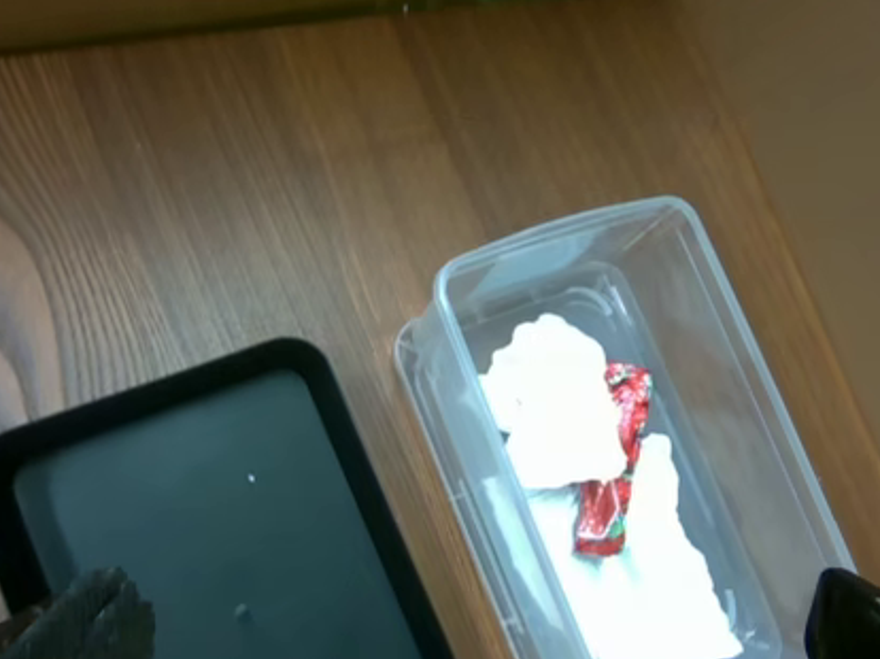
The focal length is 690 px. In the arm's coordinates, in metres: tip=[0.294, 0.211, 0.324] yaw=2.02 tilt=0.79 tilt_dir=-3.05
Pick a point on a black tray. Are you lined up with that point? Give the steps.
Black tray: pixel (192, 483)
Going straight down, the gripper lands at: (282, 560)
Error right in the picture ≈ -0.054 m
Error up in the picture ≈ 0.043 m
Picture right, in the arm's axes = (cos(yaw), sin(yaw)) = (cos(2.02), sin(2.02)) = (-0.434, 0.901)
Picture up, in the arm's axes = (-sin(yaw), cos(yaw)) = (-0.901, -0.434)
Move = error right * picture right + error up * picture up = -0.054 * (-0.434, 0.901) + 0.043 * (-0.901, -0.434) = (-0.015, -0.067) m
Target = tip + move = (0.294, 0.211) + (-0.015, -0.067) = (0.279, 0.144) m
Length of the move = sqrt((-0.015)^2 + (-0.067)^2) = 0.069 m
Lined up (within 0.02 m)? 0.069 >= 0.02, so no
